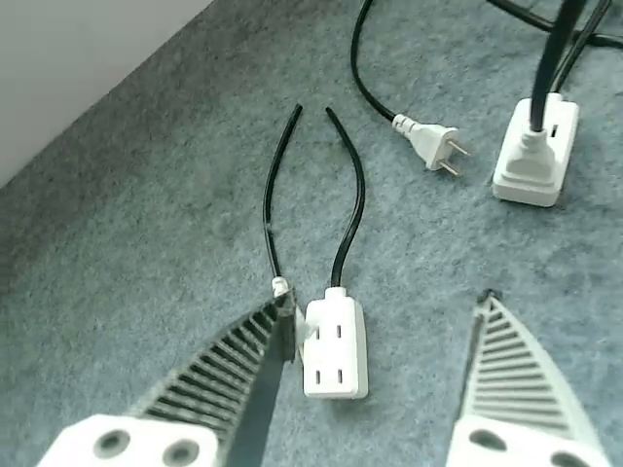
Tap the plug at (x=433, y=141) on its side nearest the white plastic socket block at (x=334, y=350). Does it scoot left or right as the camera sees it?
=> Right
Which vertical rule-of-thirds line is the plug nearer to: right or left?
=> Right
If objects were handed over in order from the top of the image to the bottom, which of the plug or the white plastic socket block at (x=334, y=350) would be handed over first?
=> The plug
